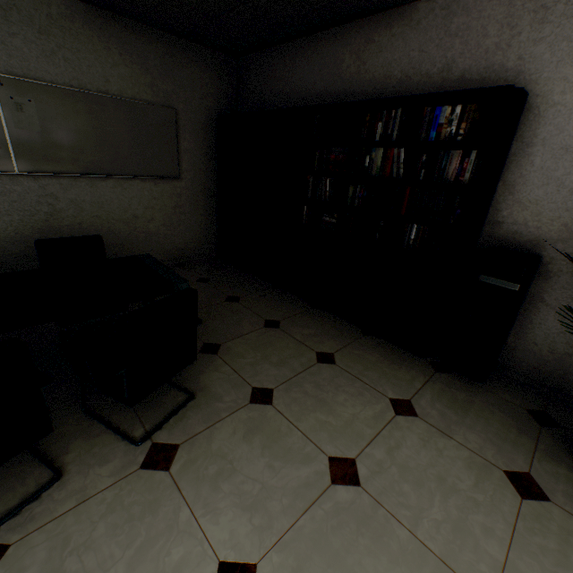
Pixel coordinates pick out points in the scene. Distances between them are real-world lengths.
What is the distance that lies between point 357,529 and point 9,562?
59.3 inches

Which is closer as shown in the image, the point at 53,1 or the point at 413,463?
the point at 413,463

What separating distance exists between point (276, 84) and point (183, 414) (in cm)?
408

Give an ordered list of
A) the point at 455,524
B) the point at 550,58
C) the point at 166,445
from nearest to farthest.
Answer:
1. the point at 455,524
2. the point at 166,445
3. the point at 550,58

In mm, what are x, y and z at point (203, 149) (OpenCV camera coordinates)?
(-1265, -2099, 4375)

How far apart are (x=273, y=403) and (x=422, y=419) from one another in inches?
42.2

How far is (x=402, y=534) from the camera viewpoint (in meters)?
1.39

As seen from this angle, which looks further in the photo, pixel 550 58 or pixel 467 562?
pixel 550 58

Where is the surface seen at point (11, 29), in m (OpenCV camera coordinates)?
(-2.64, -2.46, 2.74)

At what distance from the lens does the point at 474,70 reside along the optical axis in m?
2.32

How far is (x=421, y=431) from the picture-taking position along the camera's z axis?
6.41 ft

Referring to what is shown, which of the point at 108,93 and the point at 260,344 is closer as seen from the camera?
the point at 260,344

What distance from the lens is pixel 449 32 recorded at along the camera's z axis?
2.38 metres

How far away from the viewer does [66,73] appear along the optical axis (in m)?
3.10

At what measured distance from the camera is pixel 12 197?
313 cm

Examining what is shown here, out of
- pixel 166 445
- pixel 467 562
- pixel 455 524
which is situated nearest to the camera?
pixel 467 562

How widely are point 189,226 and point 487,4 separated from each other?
412 centimetres

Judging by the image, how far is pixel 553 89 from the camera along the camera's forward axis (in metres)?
2.03

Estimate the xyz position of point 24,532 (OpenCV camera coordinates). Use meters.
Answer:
(-1.17, 1.10, 1.28)

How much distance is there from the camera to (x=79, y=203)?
3.55 m

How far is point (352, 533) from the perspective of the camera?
4.51 ft

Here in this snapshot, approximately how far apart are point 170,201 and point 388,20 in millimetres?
3371

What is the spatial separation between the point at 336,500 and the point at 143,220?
407 centimetres
